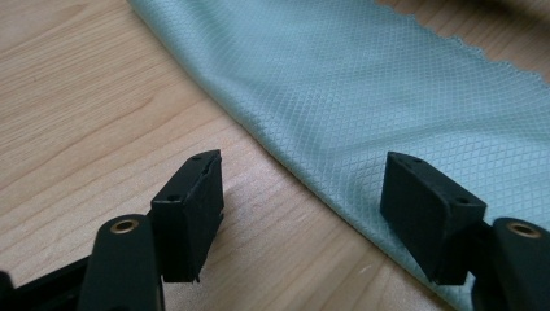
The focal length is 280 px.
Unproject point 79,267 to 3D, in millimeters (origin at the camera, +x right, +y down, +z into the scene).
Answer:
(-42, 24, 60)

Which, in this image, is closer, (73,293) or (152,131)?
(73,293)

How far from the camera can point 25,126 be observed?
12.4 cm

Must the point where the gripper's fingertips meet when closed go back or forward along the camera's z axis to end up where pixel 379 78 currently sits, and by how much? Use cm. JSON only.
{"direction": "forward", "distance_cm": 2.5}

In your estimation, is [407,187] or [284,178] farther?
[284,178]

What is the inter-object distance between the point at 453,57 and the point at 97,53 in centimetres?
18.8

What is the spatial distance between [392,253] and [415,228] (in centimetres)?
2.6

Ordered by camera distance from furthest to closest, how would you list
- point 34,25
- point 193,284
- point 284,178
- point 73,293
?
point 34,25, point 284,178, point 193,284, point 73,293

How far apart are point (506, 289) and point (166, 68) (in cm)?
15.2

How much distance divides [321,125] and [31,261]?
11.9 cm

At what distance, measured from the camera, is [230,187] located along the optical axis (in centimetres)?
11.1

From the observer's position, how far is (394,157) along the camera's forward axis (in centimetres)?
8.5

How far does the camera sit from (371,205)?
0.346 feet

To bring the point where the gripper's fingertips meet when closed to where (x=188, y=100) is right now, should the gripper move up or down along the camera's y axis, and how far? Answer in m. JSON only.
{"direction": "up", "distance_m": 0.034}

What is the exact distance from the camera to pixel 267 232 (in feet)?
0.334

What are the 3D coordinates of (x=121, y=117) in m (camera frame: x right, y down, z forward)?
(-0.070, -0.018, 0.127)

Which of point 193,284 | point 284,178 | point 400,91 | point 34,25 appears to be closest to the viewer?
point 193,284

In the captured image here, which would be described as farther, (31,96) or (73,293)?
(31,96)

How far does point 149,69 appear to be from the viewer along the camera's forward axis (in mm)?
143

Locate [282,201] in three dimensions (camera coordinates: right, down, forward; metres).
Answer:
(0.003, 0.017, 0.108)

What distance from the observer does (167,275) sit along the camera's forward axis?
68 mm

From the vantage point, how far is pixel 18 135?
0.122 meters

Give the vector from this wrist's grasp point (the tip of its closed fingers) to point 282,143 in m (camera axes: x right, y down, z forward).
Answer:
(-0.007, -0.013, 0.004)

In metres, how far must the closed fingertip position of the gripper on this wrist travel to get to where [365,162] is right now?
0.027

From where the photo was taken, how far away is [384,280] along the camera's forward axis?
94 mm

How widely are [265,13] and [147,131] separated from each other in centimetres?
9.5

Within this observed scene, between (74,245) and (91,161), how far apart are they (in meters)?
0.034
